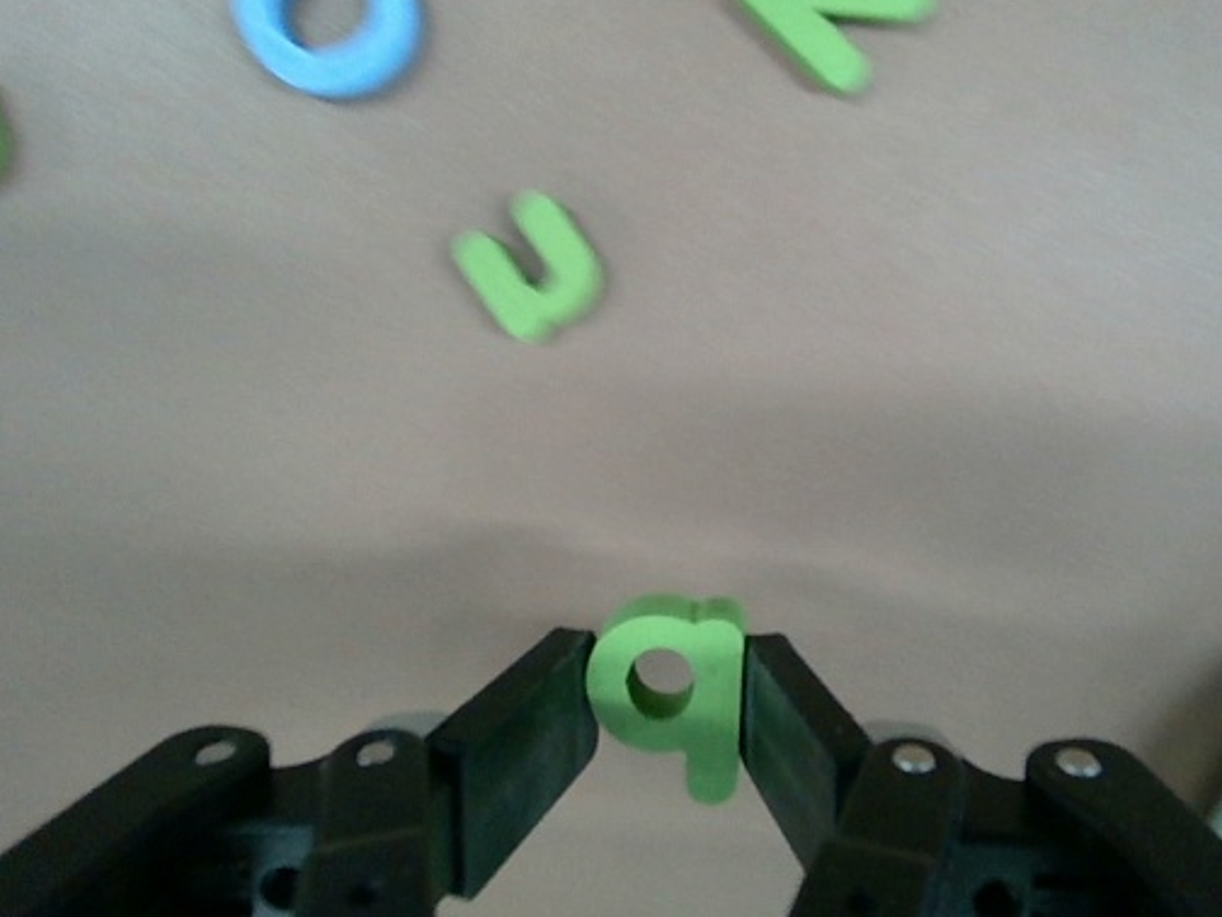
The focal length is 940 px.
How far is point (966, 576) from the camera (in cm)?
22.1
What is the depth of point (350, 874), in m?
0.087
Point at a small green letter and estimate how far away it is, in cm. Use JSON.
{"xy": [697, 721], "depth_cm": 14.9}
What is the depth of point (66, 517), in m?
0.191
